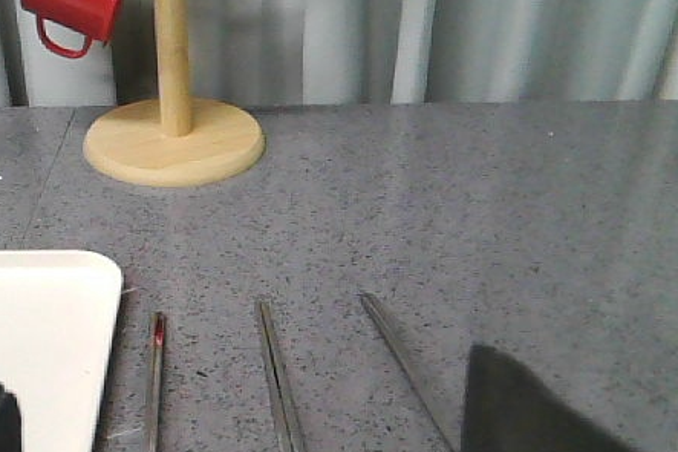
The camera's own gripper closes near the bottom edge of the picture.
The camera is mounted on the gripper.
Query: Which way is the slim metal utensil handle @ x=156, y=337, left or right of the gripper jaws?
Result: Left
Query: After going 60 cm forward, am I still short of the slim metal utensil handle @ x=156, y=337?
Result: No
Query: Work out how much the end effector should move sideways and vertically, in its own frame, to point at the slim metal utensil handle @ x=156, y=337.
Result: Left by 4.7 cm, down by 13.6 cm
